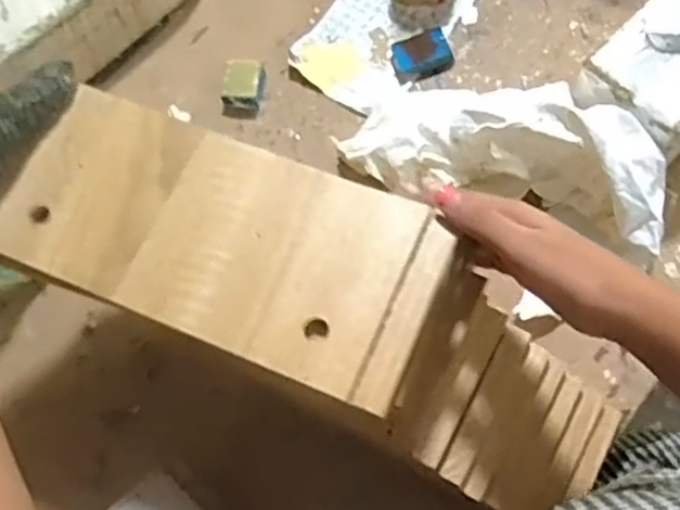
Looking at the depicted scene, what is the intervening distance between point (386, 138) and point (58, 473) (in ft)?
1.292

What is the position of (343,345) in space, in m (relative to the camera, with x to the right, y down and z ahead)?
(0.003, 0.050, 0.409)

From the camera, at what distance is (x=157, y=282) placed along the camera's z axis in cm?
43.9

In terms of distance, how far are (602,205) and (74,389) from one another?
0.481 m

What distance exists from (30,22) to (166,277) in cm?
36.3

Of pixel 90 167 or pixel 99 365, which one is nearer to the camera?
pixel 90 167

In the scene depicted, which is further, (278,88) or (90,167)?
(278,88)

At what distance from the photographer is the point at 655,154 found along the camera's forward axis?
1.833ft

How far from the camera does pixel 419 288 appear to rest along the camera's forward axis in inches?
16.16

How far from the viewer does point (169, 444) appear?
0.636 meters

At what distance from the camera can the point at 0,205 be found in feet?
1.547

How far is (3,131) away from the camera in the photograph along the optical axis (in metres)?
0.453

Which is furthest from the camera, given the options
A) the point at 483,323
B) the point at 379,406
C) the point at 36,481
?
the point at 36,481

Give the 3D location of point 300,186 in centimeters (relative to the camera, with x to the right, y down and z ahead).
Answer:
(-2.3, -4.2, 44.5)

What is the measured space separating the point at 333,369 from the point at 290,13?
1.565 feet

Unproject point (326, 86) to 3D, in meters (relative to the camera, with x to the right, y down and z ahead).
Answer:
(-0.013, -0.173, 0.737)

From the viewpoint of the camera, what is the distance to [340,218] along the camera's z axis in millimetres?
436

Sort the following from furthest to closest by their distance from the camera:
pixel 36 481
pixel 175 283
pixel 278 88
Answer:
pixel 278 88 > pixel 36 481 > pixel 175 283

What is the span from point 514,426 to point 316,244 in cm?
21.6

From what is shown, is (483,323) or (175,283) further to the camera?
(483,323)

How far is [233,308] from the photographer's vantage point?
426 millimetres

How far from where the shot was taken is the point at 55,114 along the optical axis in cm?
47.8

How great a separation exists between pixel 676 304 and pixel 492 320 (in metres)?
0.159
